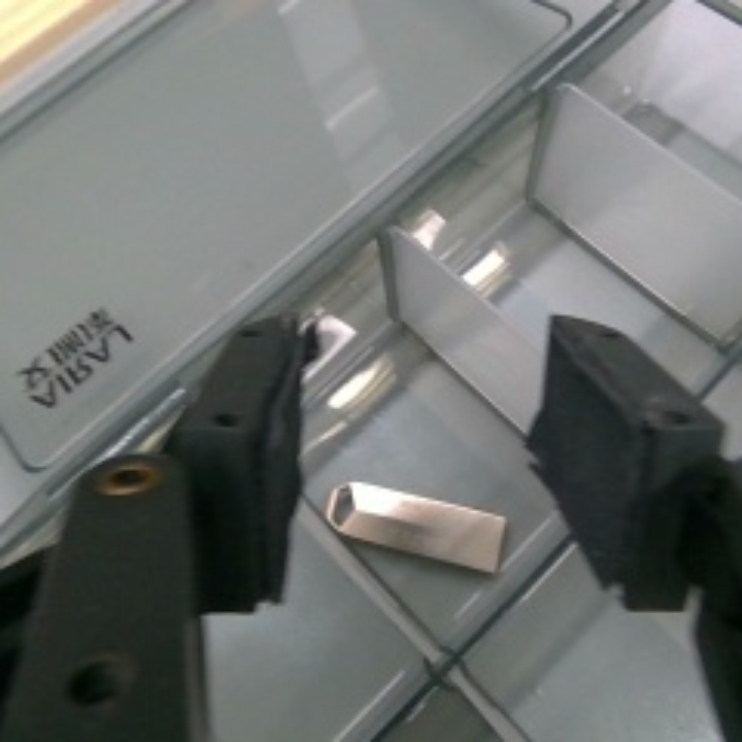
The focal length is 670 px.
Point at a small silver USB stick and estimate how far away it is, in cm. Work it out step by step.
Pixel: (415, 527)
Edges: (329, 503), (503, 547)
Apparent size = √((503 − 329)² + (547 − 503)²) = 179 px
Actual size ≈ 3.9 cm
Distance = focal length × actual size / apparent size = 670 × 3.9 / 179 = 14.6 cm
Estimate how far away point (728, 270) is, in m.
0.137
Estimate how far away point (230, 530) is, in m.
0.077
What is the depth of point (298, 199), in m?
0.175
